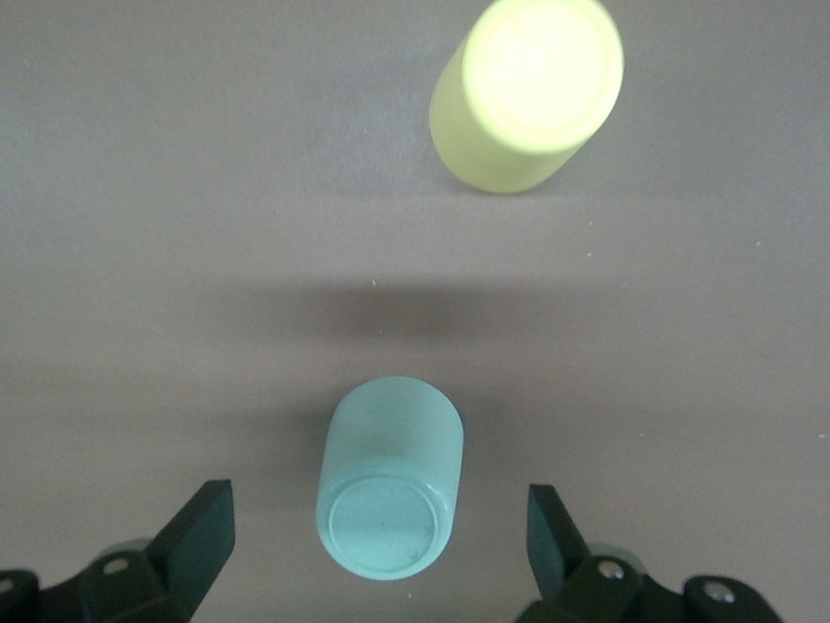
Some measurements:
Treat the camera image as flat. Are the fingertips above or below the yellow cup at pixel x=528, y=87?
The fingertips appear below the yellow cup at pixel x=528, y=87 in the camera image.
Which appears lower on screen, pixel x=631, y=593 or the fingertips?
Pixel x=631, y=593 is lower in the 2D image.
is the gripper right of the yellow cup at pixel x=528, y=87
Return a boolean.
false
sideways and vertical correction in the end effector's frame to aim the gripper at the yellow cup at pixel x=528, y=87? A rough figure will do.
Move the gripper 5 centimetres right and 14 centimetres up.
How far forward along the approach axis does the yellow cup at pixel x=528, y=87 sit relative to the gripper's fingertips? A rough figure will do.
2 centimetres along the approach axis.
